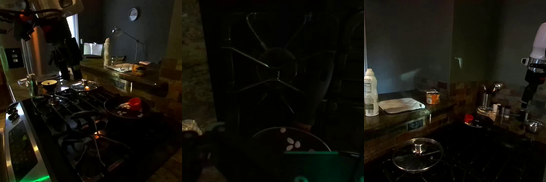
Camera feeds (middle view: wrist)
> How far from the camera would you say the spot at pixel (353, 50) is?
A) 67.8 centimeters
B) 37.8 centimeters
B
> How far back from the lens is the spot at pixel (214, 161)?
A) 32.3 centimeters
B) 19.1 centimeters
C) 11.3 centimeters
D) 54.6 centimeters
C
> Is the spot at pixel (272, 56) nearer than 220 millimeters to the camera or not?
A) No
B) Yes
A
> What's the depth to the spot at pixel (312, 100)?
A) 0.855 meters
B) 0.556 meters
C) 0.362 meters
C
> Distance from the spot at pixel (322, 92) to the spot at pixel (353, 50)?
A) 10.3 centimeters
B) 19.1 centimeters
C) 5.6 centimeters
A
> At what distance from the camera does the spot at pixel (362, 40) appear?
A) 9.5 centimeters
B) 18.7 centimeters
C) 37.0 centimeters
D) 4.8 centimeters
C
